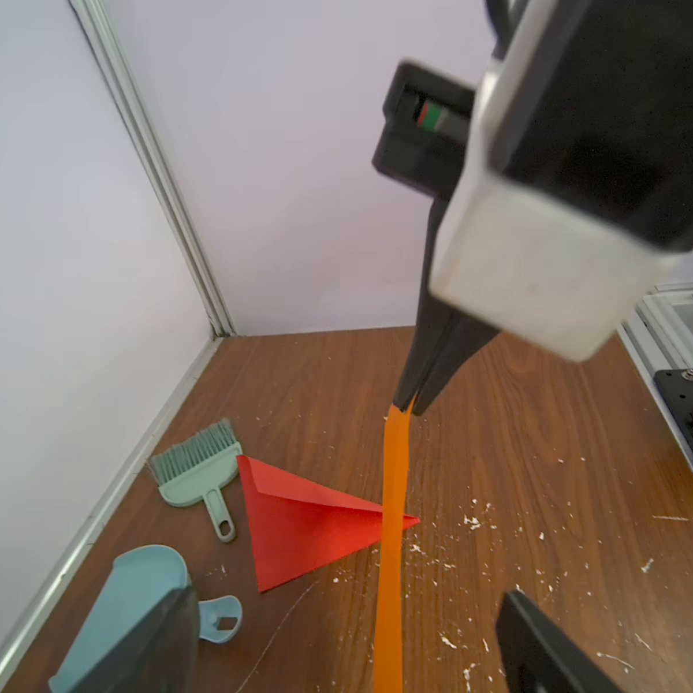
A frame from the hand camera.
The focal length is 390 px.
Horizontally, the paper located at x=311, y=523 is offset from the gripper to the left.
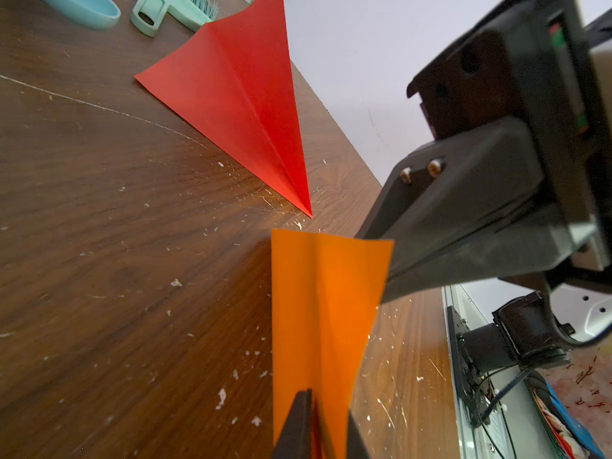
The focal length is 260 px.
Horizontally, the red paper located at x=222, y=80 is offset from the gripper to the left.
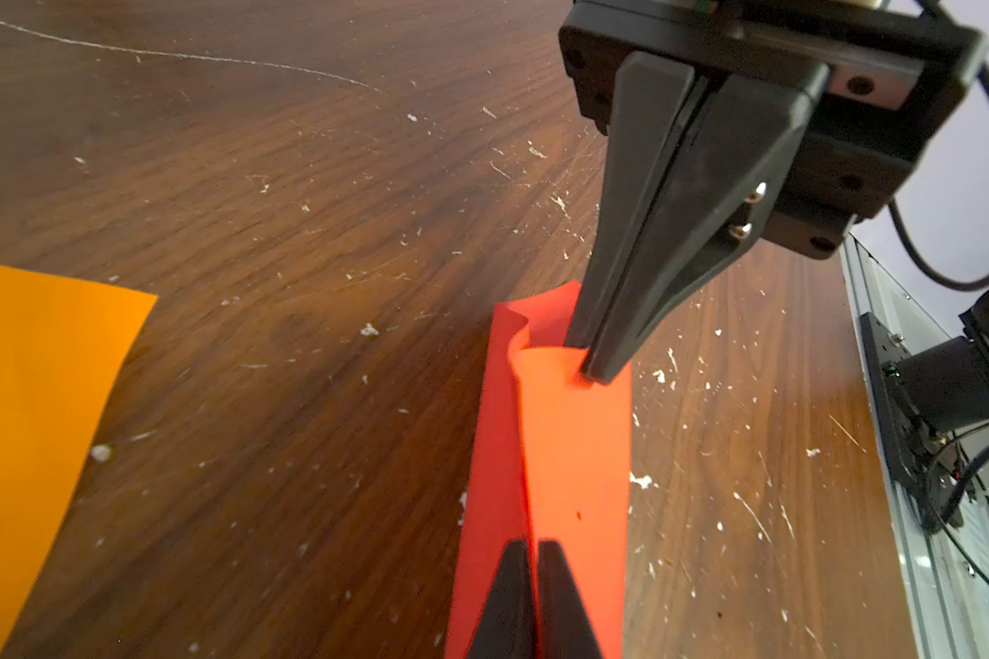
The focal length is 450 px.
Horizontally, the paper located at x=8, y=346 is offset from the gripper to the left.
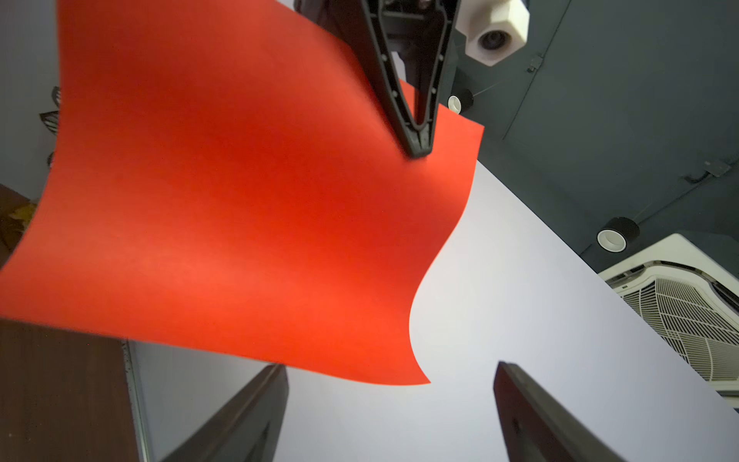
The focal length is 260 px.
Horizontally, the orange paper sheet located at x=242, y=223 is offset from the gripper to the left.
